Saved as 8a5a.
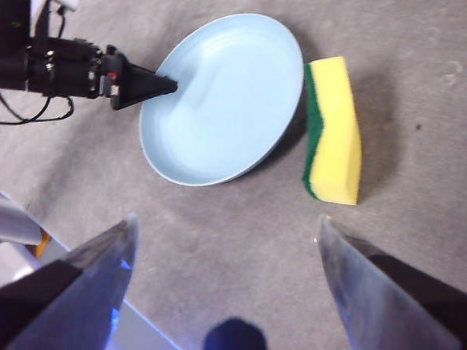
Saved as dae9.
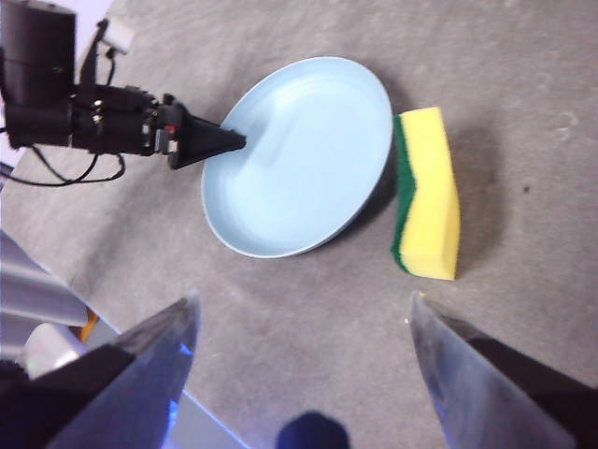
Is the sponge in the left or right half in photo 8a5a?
right

